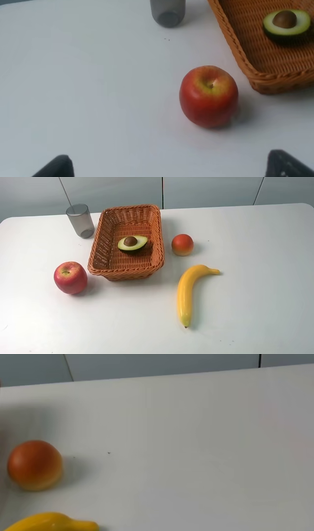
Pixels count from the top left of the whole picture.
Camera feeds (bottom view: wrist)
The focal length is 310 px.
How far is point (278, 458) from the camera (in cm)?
45.8
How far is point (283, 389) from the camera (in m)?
0.57
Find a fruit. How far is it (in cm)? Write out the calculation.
Position in the image: (35, 464)
Edge pixels: (35, 440), (35, 490)
Apparent span = 490 − 440 = 50 px
Actual span ≈ 6.9 cm
Depth = focal length × actual span ÷ apparent span = 310 × 6.9 ÷ 50 = 42.8 cm
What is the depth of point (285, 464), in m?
0.45
